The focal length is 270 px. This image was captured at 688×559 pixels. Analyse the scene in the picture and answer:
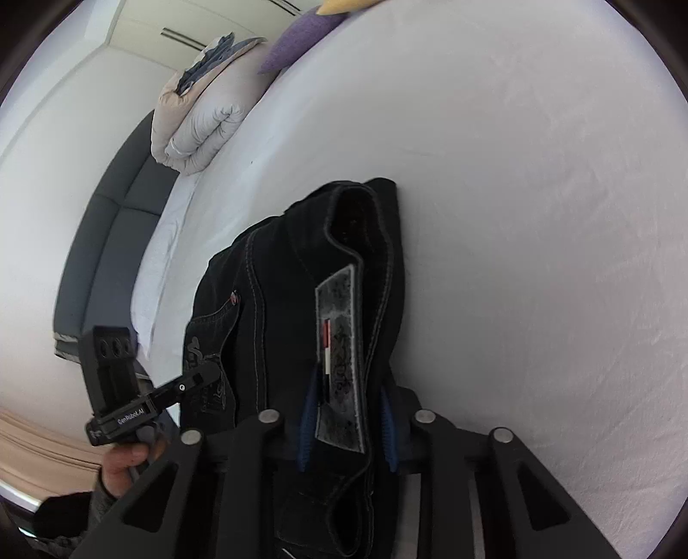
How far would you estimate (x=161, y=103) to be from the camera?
0.70 metres

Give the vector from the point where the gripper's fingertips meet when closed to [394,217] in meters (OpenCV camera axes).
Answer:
(0.029, -0.078, 0.008)

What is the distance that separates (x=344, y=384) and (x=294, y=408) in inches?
1.01

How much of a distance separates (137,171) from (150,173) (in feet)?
0.34

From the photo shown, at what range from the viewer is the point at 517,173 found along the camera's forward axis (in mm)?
94

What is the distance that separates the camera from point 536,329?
3.06 inches

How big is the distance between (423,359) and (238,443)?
81mm

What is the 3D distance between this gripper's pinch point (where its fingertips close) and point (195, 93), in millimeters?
1221

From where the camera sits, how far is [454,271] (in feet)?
0.36

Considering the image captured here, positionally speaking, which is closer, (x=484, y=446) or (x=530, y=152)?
(x=484, y=446)

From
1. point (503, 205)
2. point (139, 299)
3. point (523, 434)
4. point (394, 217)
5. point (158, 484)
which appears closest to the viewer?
point (158, 484)

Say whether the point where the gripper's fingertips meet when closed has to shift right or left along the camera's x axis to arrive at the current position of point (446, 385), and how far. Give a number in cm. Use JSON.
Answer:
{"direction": "right", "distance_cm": 4.3}

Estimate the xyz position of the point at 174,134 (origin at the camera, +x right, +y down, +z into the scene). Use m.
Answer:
(-0.756, -0.735, 0.887)

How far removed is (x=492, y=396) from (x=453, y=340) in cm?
2.9

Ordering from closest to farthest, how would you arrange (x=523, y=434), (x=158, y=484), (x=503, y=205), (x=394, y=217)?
(x=158, y=484) → (x=523, y=434) → (x=503, y=205) → (x=394, y=217)

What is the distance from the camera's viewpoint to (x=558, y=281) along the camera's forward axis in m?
0.07

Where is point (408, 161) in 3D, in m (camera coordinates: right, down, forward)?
(0.044, -0.084, 0.149)

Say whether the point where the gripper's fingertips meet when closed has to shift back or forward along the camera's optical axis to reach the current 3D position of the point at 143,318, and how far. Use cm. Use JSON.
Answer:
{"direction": "forward", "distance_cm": 84.3}

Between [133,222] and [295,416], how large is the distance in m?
1.83

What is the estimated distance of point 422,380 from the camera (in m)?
0.11

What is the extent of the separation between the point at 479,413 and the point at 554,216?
8.4 centimetres

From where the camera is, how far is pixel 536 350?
7.6 cm

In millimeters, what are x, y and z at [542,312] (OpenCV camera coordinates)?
(75, 7, 77)

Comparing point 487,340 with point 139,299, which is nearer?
point 487,340

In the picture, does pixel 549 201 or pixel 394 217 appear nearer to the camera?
pixel 549 201

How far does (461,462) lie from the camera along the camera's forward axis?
2.18 inches

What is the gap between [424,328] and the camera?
0.11m
